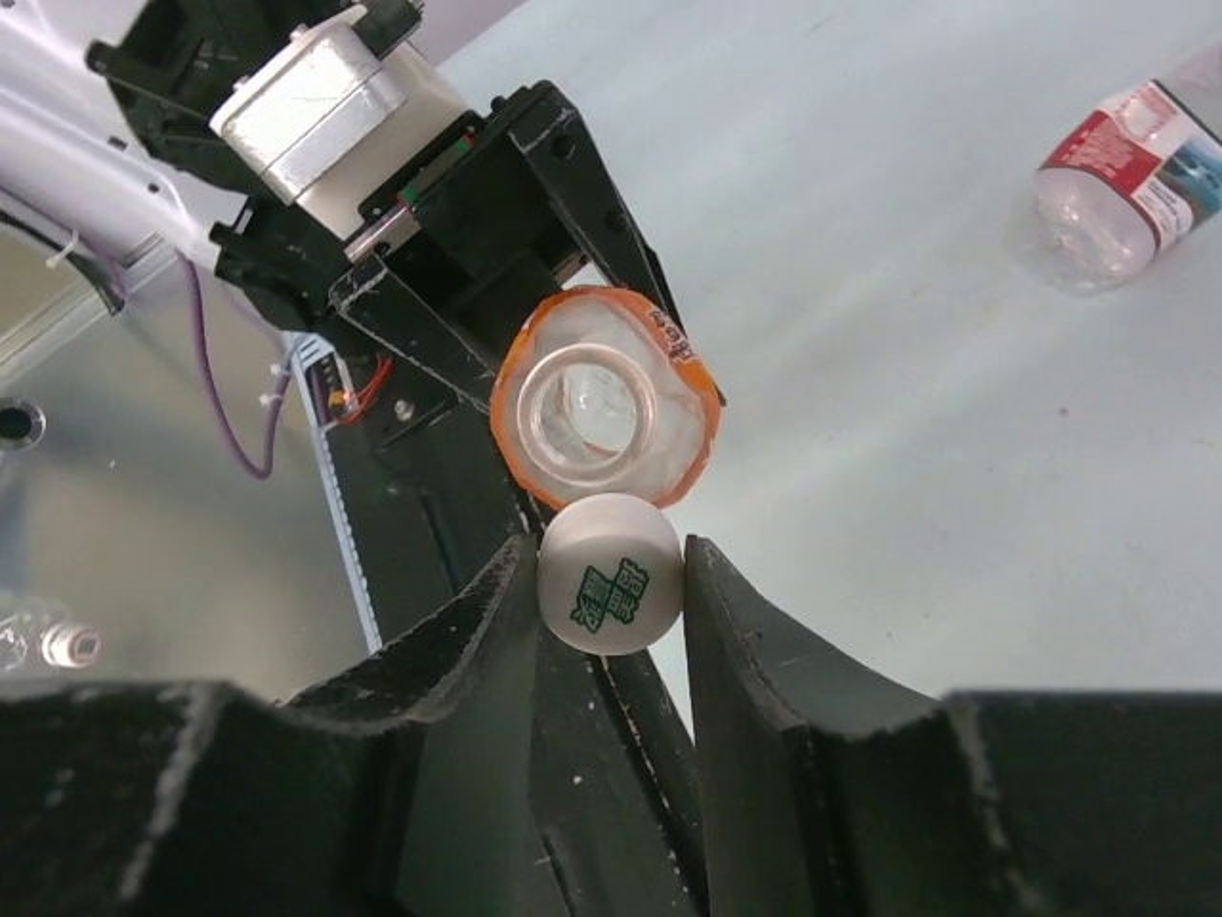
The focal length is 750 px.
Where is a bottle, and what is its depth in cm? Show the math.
Position in the image: (604, 405)
Edges: (491, 398), (716, 394)
Size in the image = √((716 − 491)² + (398 − 394)²) = 225 px
Actual size ≈ 6.0 cm
Distance = focal length × actual size ÷ size in the image = 750 × 6.0 ÷ 225 = 20.0 cm
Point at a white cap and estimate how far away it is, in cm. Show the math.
Position in the image: (608, 553)
Edges: (610, 493), (610, 654)
Size in the image = 654 − 493 = 161 px
Actual size ≈ 3.0 cm
Distance = focal length × actual size ÷ size in the image = 750 × 3.0 ÷ 161 = 14.0 cm
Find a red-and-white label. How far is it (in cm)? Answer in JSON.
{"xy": [1142, 144], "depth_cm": 35.9}
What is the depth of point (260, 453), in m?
0.579
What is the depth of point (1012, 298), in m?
0.404
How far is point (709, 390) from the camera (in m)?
0.204
